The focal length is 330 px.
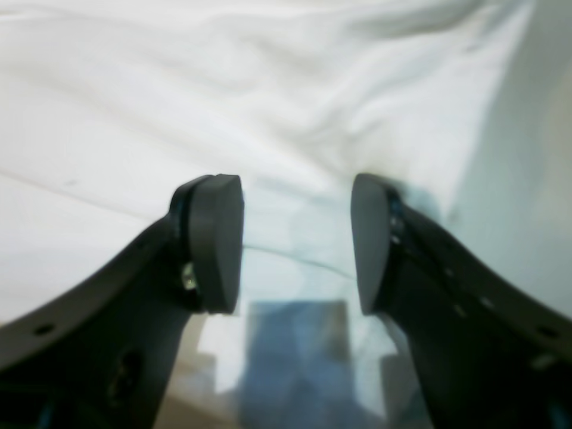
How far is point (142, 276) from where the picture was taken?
73 mm

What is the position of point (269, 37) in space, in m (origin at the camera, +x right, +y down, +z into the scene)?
(-0.006, -0.069, 0.128)

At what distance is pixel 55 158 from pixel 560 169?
21.0 cm

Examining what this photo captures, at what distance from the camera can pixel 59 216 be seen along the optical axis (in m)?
0.136

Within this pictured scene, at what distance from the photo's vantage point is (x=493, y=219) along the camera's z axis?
0.127 meters

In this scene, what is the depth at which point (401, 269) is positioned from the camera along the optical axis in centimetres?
7.9

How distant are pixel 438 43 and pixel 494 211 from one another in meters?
0.076

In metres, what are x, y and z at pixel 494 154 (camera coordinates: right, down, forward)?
(0.088, -0.025, 0.130)

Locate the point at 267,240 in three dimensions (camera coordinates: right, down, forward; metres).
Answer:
(-0.006, 0.010, 0.122)

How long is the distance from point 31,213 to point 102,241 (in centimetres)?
3.9

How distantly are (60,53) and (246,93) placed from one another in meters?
0.087

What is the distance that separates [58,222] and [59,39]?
0.081 metres

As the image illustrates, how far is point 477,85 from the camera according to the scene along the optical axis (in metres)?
0.133

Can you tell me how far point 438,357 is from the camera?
0.068 m

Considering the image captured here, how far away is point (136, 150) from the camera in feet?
0.438

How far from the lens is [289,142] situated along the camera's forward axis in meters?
0.125

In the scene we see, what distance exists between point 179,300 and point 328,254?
0.174 feet

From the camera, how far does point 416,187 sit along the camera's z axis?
0.422 feet
